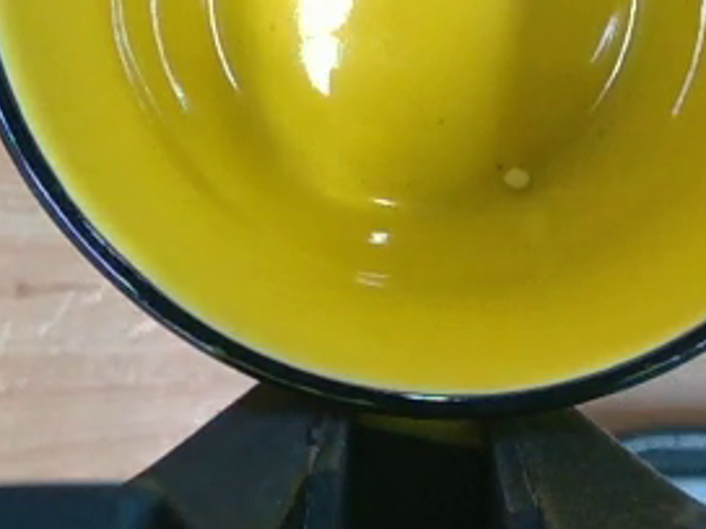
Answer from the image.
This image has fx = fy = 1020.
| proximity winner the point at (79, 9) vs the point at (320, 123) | the point at (79, 9) |
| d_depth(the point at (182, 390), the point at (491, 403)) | 0.16m |
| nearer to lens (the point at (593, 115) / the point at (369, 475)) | the point at (369, 475) |
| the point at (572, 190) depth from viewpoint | 0.13m |
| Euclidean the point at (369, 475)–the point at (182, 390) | 0.16m |
